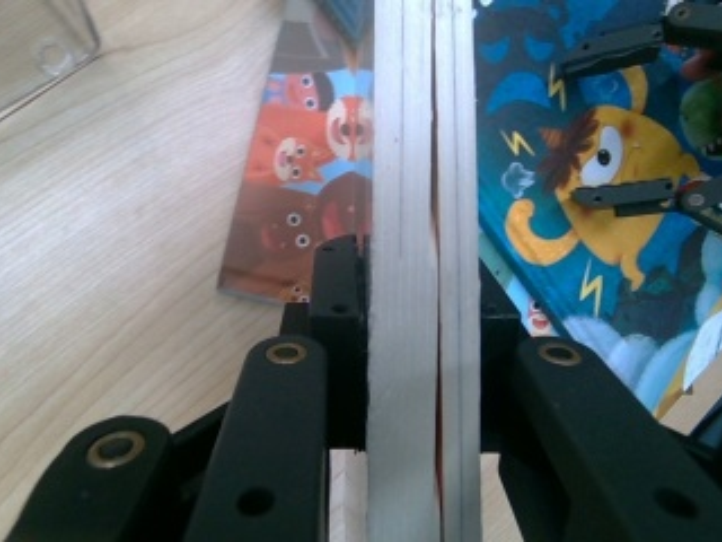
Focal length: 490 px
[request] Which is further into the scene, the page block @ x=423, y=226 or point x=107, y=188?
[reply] Point x=107, y=188
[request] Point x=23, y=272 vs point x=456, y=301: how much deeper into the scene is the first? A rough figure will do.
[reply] 5 inches
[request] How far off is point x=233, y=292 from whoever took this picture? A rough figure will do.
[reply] 9 inches
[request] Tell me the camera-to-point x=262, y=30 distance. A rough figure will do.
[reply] 9 inches
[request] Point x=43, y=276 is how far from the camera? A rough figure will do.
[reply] 8 inches
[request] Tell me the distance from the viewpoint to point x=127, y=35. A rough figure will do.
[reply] 8 inches
